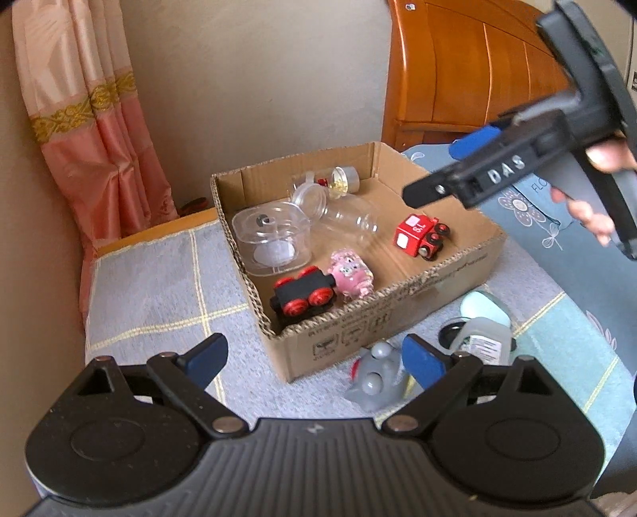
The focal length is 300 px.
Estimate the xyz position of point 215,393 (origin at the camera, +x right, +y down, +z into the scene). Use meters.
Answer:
(-0.084, 0.107, 0.225)

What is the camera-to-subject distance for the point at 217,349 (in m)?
0.125

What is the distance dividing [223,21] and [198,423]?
0.894 meters

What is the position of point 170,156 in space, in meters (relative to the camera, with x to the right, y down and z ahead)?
(-0.442, -0.339, 0.789)

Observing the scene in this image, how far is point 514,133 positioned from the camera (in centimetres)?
12.4

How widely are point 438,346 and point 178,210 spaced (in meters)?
0.883

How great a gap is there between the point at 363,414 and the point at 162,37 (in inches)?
36.17

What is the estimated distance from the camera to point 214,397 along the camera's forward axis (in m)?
0.223

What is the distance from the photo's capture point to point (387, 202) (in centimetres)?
40.2

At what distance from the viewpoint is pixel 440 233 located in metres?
0.306

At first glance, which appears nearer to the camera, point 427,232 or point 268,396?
point 268,396

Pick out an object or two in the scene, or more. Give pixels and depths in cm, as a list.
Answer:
- pink toy (350, 275): 27.0 cm
- grey toy (376, 382): 20.2 cm
- curtain (91, 119): 37.1 cm
- black-and-red toy car (303, 296): 22.2 cm
- wooden headboard (470, 68): 68.7 cm
- cardboard box (449, 275): 23.8 cm

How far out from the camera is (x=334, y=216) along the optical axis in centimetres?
37.2

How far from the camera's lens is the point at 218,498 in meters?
0.037

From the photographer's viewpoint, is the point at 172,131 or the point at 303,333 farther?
the point at 172,131

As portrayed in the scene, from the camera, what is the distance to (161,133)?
728 millimetres

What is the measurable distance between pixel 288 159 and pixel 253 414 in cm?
30.6

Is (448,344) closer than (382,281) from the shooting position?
Yes
